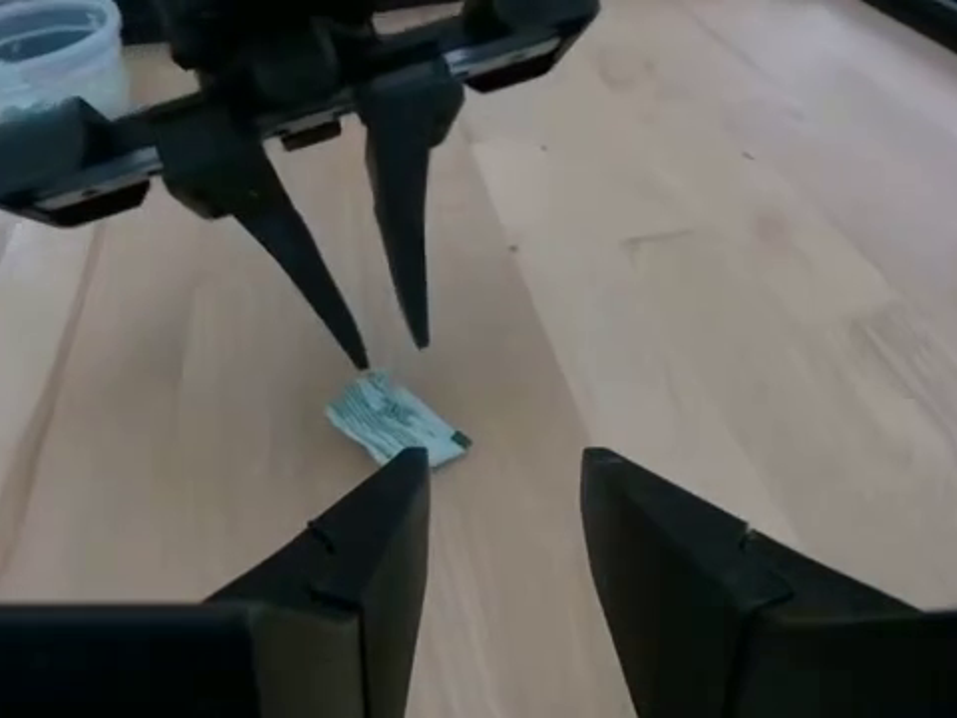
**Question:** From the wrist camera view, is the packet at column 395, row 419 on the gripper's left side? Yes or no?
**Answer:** yes

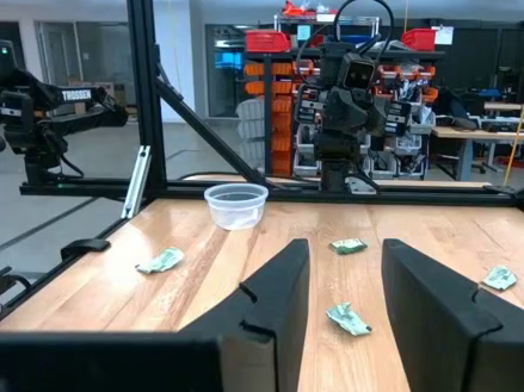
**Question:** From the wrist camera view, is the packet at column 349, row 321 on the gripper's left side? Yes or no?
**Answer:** no

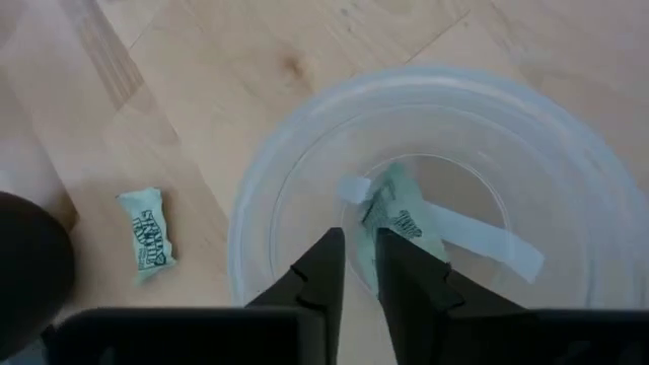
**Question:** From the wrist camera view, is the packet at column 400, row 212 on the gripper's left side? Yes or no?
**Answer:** no

